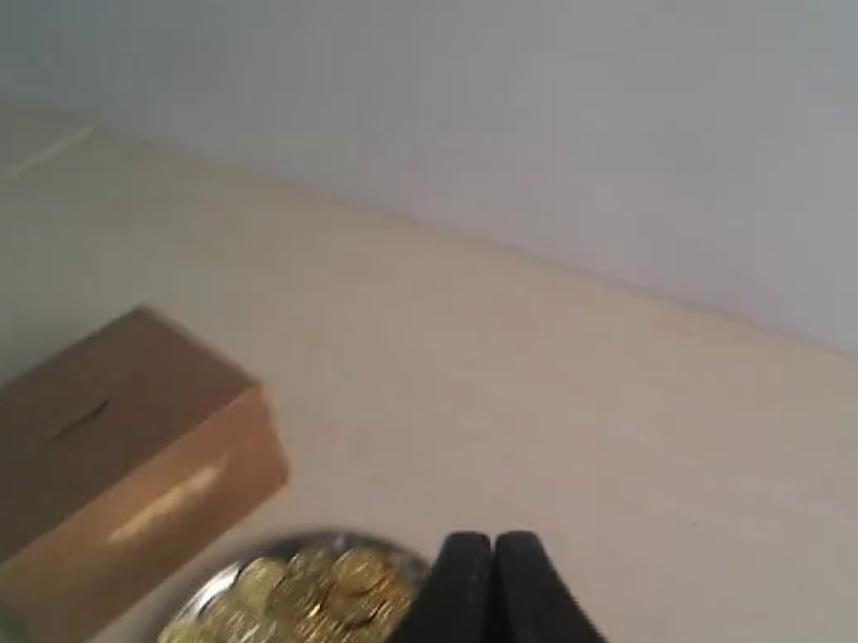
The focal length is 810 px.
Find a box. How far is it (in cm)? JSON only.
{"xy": [116, 463], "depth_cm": 50.2}
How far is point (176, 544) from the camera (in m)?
0.531
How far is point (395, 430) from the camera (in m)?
0.638
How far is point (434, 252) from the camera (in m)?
0.796
